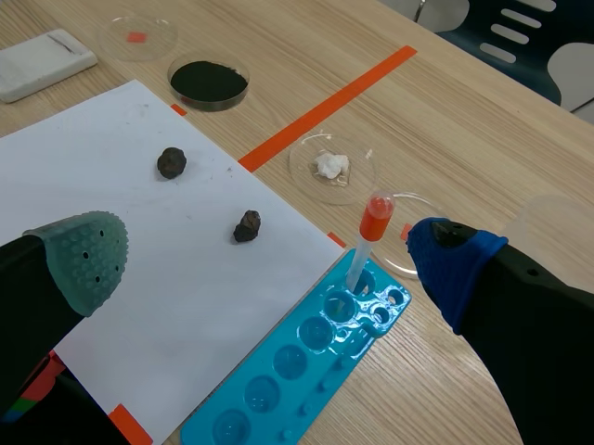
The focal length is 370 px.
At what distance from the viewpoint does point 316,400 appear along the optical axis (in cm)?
24.9

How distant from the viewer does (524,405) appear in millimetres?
75

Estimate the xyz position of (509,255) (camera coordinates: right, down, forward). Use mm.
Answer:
(47, 8, 83)

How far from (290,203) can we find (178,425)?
7.83 inches

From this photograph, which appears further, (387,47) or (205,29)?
(387,47)

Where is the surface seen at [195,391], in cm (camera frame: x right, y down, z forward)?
(-7.5, 12.0, 25.1)

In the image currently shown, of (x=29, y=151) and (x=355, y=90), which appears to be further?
(x=355, y=90)

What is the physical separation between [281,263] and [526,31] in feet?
2.846

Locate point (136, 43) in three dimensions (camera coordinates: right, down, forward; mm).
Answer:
(-199, -213, 429)

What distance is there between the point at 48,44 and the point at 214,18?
0.650 feet

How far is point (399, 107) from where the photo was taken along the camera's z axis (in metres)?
0.440

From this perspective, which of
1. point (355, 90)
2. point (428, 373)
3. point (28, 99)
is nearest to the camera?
point (428, 373)

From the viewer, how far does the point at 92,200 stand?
315 mm

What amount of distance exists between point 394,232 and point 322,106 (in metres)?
0.174

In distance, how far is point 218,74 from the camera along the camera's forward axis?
16.49 inches

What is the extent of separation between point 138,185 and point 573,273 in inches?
16.58

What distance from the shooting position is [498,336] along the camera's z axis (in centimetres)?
8.2

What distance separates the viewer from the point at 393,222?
0.351 meters

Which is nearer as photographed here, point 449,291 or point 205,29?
point 449,291

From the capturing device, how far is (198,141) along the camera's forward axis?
366 mm

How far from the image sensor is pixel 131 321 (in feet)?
0.884

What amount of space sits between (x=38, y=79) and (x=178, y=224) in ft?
0.722

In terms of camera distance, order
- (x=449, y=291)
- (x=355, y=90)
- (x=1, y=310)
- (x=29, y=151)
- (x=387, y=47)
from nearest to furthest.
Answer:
(x=1, y=310) < (x=449, y=291) < (x=29, y=151) < (x=355, y=90) < (x=387, y=47)
